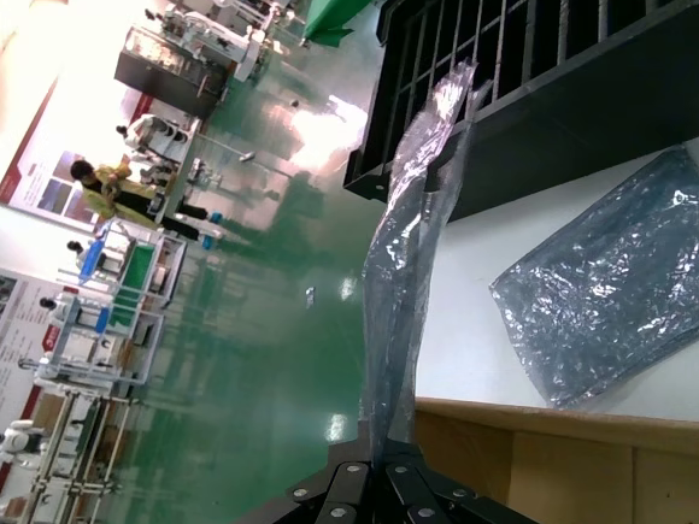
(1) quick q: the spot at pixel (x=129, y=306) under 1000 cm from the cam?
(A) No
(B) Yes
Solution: (B)
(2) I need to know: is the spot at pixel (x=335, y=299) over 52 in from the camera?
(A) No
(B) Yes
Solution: (B)
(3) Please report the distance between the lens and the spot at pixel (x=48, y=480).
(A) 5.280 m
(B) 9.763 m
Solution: (A)
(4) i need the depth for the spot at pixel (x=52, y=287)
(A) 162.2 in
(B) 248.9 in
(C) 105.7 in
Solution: (B)
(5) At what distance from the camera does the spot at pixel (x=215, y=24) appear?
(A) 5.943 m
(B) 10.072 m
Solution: (A)
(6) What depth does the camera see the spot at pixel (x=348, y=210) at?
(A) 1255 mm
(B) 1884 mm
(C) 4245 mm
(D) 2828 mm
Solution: (D)
